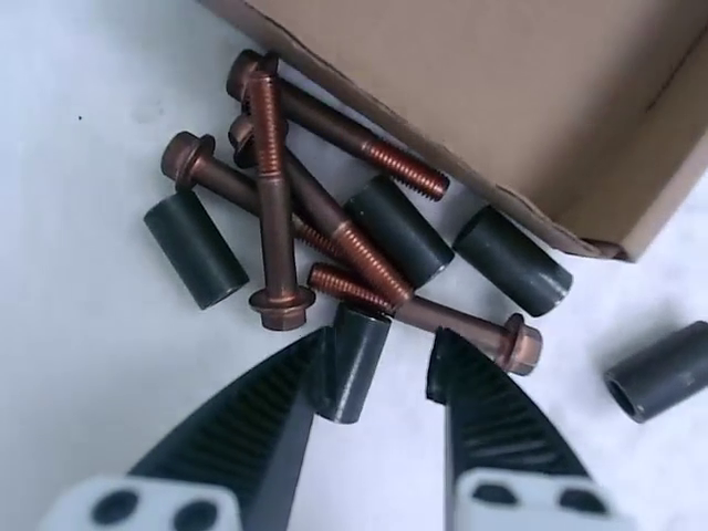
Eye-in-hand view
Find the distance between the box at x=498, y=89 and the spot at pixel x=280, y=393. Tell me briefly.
Best guess: 11.6cm.
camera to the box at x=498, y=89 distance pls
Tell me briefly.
Somewhere near 15.9cm.
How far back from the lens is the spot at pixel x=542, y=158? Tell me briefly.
Depth: 15.9cm.
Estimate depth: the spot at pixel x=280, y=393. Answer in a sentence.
I'd estimate 10.3cm.
